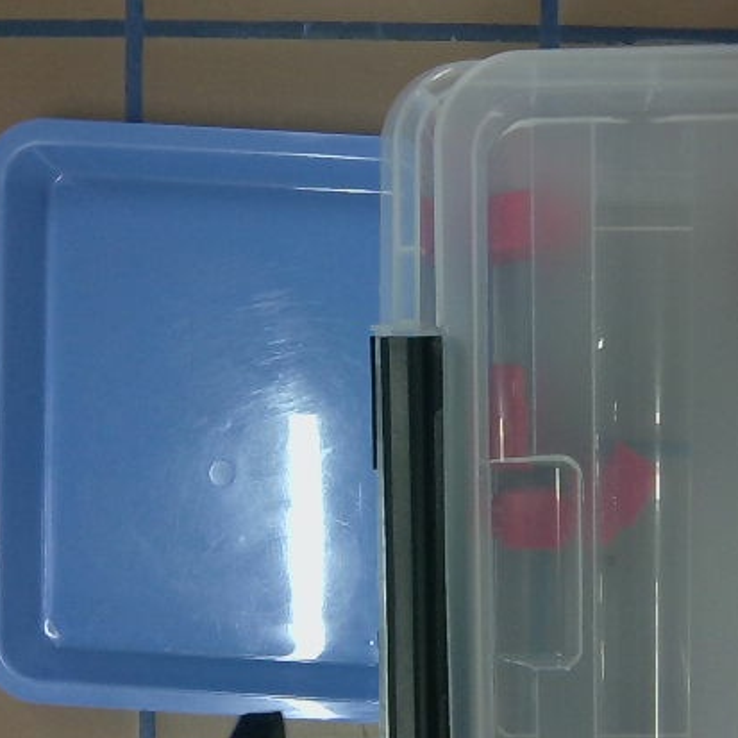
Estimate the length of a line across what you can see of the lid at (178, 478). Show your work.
Actual size ≈ 32.3 cm
Endpoints: (177, 708), (181, 128)
Size in the image = √((181 − 177)² + (708 − 128)²) = 580 px
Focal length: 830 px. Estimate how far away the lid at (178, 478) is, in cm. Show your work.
Depth = focal length × actual size / size in the image = 830 × 32.3 / 580 = 46.2 cm
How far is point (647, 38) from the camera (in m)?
0.467
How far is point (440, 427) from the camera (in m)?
0.310
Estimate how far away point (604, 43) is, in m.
0.468
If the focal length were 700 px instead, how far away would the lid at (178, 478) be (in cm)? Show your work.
Depth = focal length × actual size / size in the image = 700 × 32.3 / 580 = 39.0 cm
